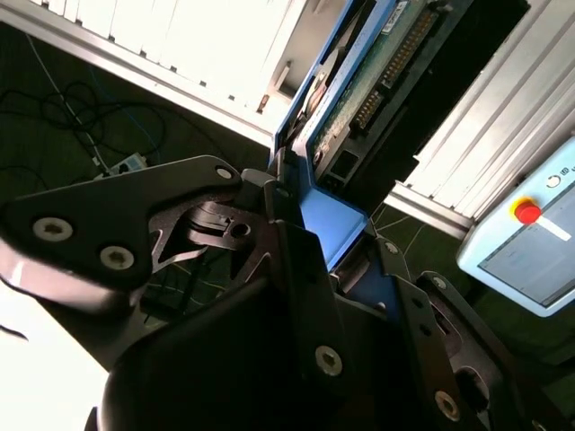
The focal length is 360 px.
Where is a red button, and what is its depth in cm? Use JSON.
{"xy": [527, 211], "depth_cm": 47.2}
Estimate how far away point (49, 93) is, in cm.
127.3
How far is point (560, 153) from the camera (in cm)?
45.3
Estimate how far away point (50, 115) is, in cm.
130.8
